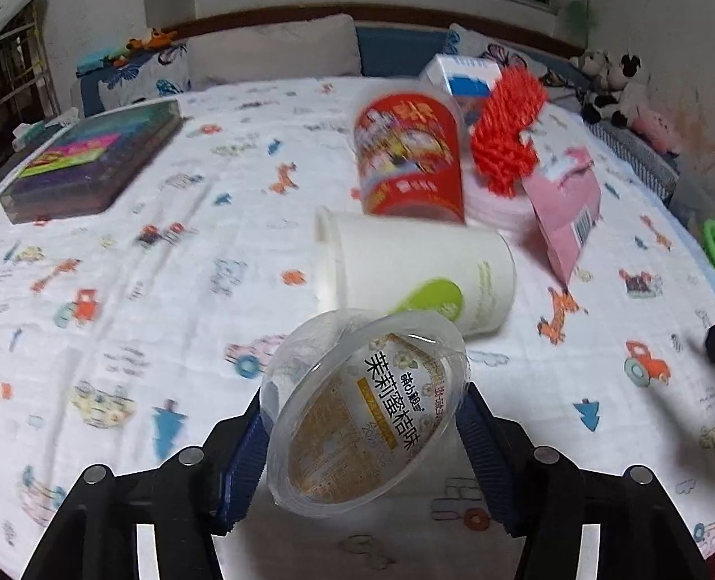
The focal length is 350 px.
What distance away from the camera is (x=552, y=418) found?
144 millimetres

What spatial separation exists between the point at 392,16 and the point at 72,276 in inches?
61.79

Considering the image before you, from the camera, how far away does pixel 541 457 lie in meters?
0.070

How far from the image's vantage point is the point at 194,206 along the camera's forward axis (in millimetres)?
257

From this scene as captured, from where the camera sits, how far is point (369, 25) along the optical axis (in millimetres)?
1061

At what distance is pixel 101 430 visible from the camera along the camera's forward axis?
0.428ft

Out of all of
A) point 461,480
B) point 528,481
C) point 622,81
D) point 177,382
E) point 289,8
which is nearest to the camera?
point 528,481

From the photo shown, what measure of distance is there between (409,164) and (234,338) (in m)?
0.131

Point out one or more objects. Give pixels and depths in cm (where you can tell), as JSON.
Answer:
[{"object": "dark box", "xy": [95, 164], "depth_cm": 24.9}, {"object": "clear plastic cup", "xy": [367, 402]}, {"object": "pink packet", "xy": [566, 204], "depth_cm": 18.7}, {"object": "red cup", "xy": [409, 159], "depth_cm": 18.1}, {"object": "white paper cup", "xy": [424, 278], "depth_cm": 13.1}, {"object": "red foam net", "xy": [509, 136]}]

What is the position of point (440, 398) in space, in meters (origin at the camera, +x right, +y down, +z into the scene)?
(0.026, 0.034, 0.103)

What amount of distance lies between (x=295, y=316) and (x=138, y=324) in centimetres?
9.7

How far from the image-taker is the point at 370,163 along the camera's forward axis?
19.7 centimetres

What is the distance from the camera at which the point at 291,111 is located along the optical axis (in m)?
0.398

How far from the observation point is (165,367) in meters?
0.159

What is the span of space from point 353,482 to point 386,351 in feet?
0.139

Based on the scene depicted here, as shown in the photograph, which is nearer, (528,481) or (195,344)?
(528,481)

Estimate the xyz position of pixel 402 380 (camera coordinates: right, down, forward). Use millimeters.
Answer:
(13, 26, 98)

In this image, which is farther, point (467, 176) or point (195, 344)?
point (467, 176)
